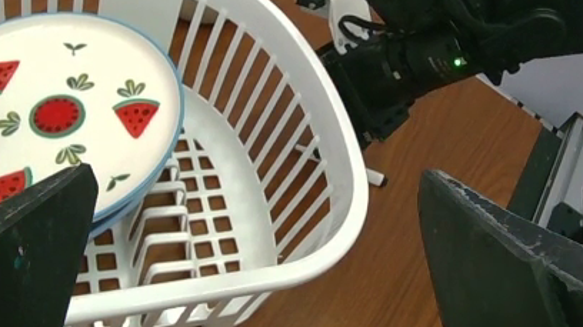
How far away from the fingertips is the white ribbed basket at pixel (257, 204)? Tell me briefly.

Looks like 0.363 m.

